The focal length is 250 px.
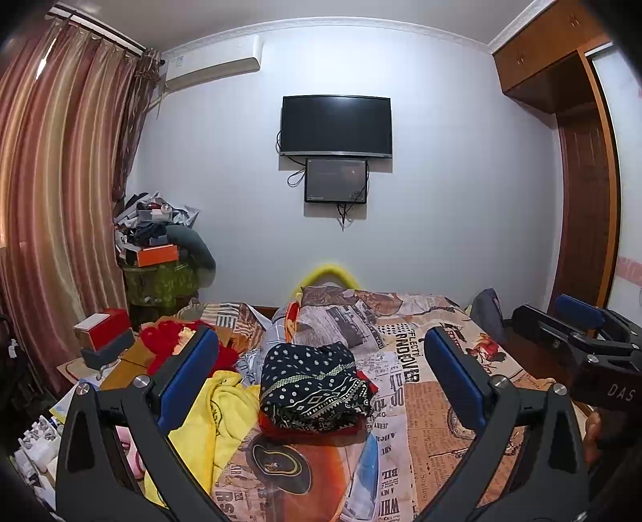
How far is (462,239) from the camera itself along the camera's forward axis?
156.9 cm

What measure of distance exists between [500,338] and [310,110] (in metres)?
2.024

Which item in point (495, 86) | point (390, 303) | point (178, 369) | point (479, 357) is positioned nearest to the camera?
point (178, 369)

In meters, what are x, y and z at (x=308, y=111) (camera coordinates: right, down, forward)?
(-0.085, -0.962, 1.392)

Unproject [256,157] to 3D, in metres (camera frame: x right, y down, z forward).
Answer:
(-0.446, -0.701, 1.550)

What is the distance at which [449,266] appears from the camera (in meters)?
1.616

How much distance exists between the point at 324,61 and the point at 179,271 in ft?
5.891

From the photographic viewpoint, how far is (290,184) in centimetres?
157.9

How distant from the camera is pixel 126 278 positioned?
1.275 meters

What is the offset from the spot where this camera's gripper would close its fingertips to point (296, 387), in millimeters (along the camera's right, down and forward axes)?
(-44, 192, 262)

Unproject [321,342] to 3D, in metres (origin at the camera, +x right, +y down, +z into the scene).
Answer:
(0.001, 0.247, 0.701)

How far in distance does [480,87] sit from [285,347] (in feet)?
7.231

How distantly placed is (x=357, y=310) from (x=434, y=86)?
1.686m

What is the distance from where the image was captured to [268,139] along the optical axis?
1519 mm

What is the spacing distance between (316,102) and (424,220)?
107.2cm

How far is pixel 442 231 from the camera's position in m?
1.570

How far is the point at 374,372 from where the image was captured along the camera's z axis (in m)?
0.595

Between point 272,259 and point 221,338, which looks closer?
point 221,338

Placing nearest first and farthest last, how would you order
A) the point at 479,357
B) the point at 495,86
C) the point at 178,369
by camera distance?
the point at 178,369 → the point at 479,357 → the point at 495,86

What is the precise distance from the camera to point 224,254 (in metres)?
1.712

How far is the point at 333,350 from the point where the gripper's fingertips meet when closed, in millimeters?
459

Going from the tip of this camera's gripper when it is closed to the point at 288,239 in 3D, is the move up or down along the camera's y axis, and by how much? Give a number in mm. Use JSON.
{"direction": "up", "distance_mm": 169}

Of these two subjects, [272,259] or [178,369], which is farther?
[272,259]

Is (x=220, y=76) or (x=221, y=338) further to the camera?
(x=220, y=76)

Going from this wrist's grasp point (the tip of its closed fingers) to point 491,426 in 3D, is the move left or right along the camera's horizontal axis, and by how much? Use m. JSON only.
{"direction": "right", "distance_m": 0.050}

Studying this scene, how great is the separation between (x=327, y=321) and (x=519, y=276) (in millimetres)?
1855

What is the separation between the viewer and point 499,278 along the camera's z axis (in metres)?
1.604
